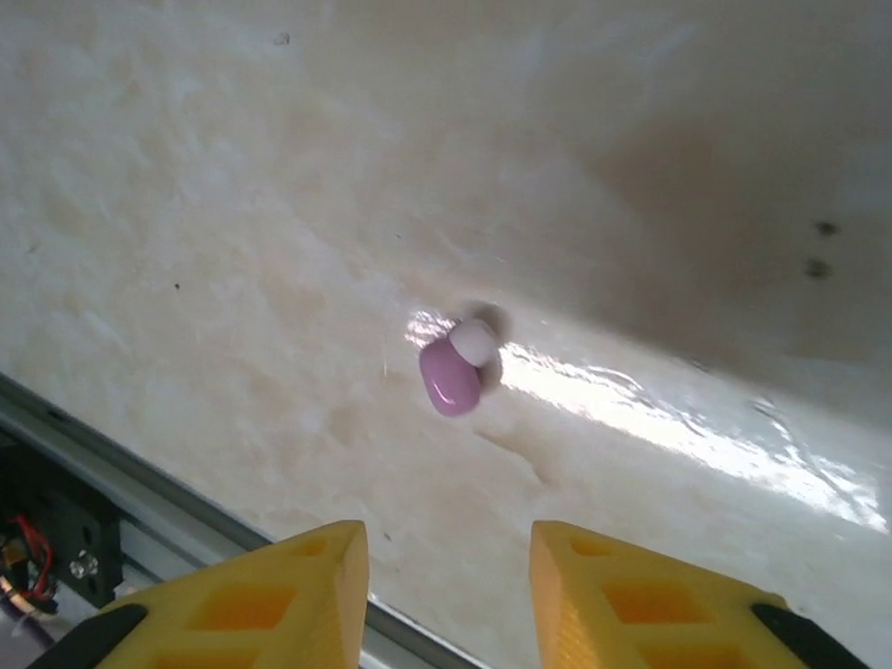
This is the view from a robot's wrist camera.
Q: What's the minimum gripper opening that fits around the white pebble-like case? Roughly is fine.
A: 11 millimeters
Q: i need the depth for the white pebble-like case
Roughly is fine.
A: 143 millimeters
